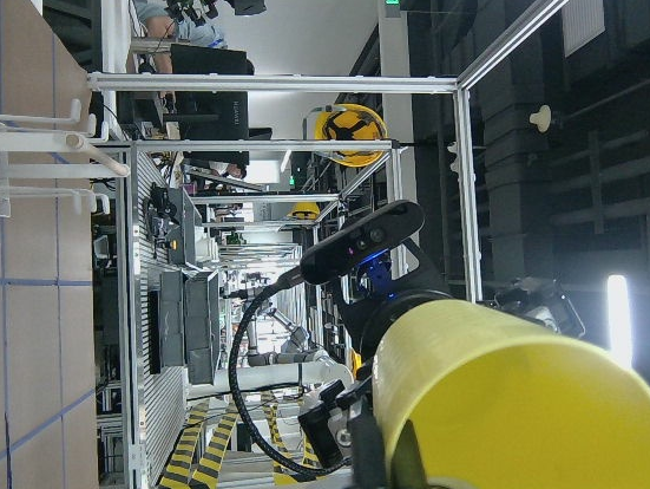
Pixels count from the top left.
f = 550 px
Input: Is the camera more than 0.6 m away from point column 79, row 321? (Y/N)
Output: Y.
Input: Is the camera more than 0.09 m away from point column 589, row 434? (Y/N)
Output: Y.
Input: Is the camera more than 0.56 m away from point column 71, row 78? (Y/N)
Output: Y.
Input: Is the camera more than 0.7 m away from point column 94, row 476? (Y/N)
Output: Y.
